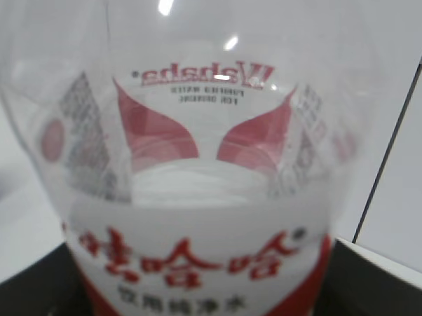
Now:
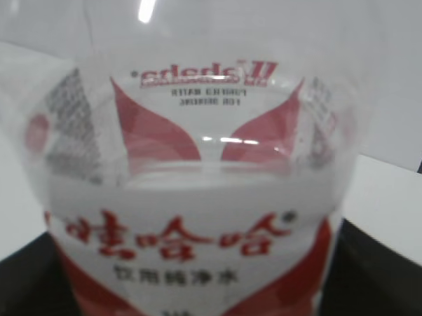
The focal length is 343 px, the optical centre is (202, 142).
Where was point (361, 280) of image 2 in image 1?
on the gripper
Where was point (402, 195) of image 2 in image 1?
hidden
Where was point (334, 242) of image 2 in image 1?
on the gripper
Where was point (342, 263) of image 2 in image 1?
on the gripper
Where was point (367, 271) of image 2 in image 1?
on the gripper
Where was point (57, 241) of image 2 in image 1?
on the gripper
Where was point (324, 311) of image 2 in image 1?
on the gripper
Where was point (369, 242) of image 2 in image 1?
on the gripper
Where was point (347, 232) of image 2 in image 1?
on the gripper
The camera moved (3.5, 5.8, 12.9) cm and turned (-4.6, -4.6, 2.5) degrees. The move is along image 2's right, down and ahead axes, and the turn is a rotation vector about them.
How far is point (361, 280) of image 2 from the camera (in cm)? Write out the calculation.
Match in image 1: it moves with the camera, so can't triangulate
Estimated depth ≈ 7.3 cm
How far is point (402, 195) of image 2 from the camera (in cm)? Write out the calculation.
Match in image 1: hidden, so can't triangulate
Estimated depth ≈ 25.6 cm
